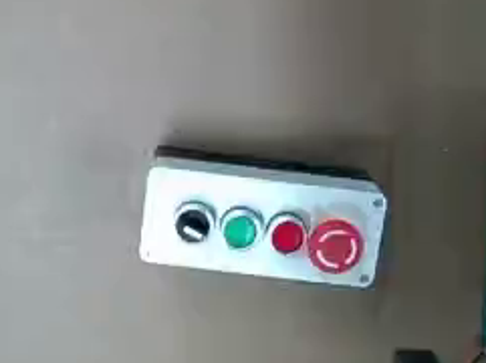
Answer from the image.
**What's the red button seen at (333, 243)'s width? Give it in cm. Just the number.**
3.6

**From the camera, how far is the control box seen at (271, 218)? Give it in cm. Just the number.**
55.2

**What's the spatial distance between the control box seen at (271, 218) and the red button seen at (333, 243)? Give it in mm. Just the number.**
47

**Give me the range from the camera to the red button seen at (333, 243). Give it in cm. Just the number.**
53.8

